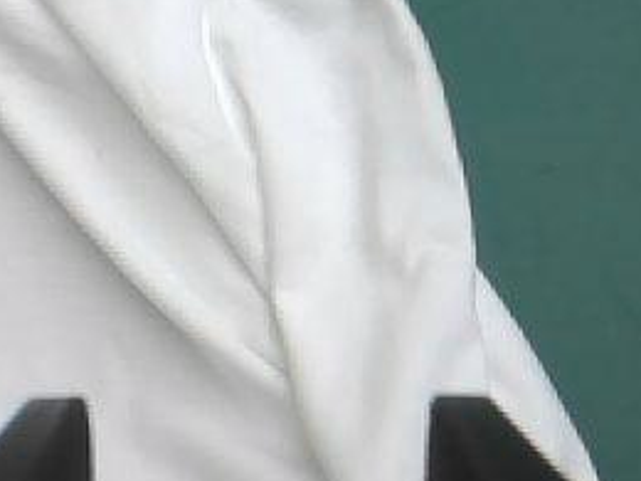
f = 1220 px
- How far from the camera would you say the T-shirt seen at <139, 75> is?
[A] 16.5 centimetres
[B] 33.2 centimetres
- [B]
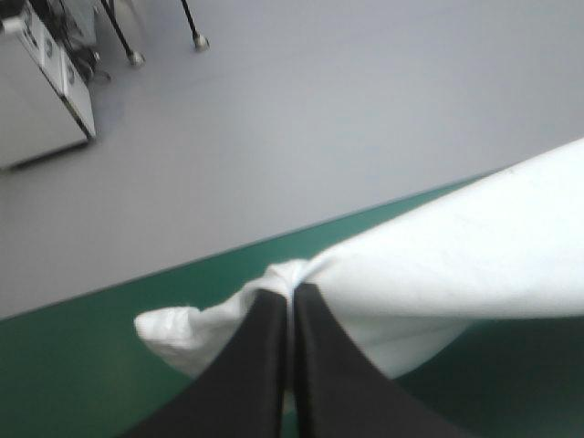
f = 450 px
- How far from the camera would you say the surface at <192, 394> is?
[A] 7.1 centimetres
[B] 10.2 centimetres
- [A]
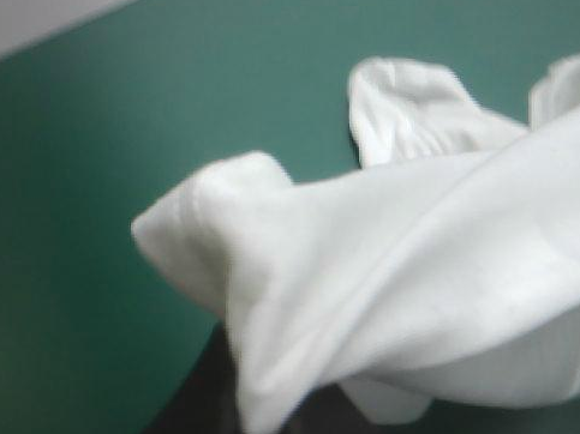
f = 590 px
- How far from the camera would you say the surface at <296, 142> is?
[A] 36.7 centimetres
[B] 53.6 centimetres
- [B]
